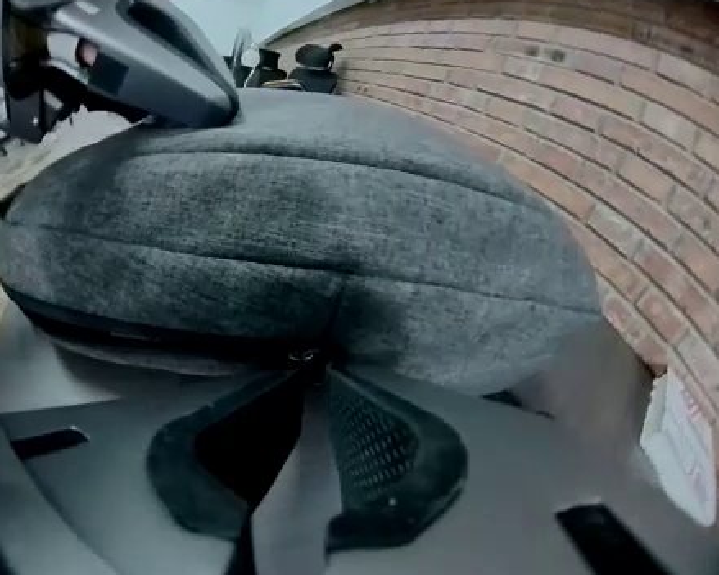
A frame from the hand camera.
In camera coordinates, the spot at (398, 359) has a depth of 4.6 inches.
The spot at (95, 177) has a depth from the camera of 2.2 inches.
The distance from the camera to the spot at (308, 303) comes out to 3.2 inches.
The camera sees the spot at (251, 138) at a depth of 3.0 inches.
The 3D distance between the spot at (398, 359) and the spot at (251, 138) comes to 4.4 inches.
